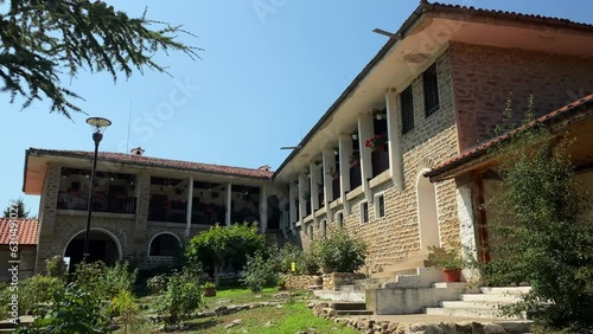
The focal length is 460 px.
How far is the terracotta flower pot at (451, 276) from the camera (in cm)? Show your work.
Edge pixels: (443, 275), (461, 275)
True size ≈ 32.9 cm
Size in pixels = 461 − 443 = 18 px
Distance = focal length × true size / size in pixels = 460 × 32.9 / 18 = 840.8 cm
